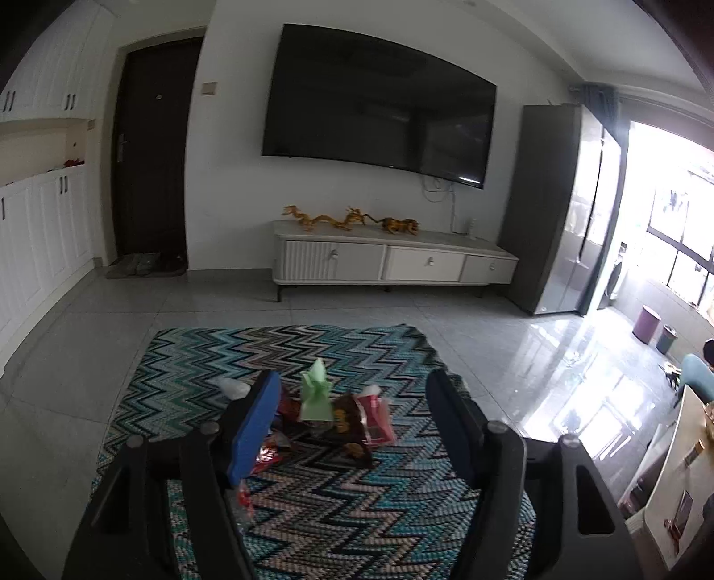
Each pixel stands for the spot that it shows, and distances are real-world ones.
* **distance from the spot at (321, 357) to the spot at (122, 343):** 121.4 cm
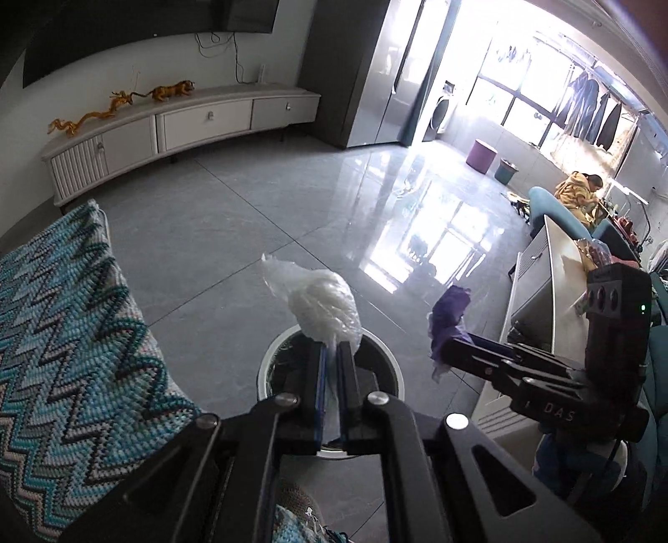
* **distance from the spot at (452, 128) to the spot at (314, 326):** 395.1 cm
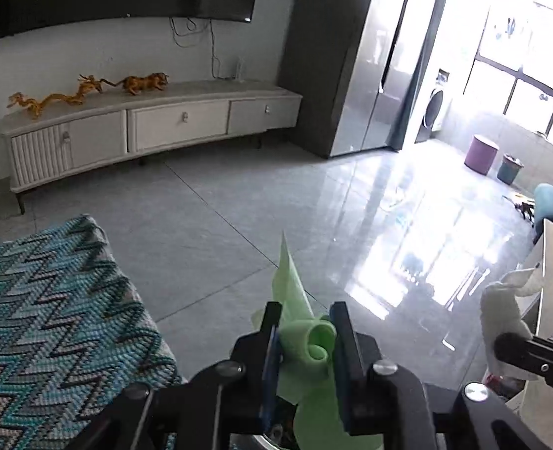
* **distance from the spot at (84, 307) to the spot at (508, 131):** 401.2 cm
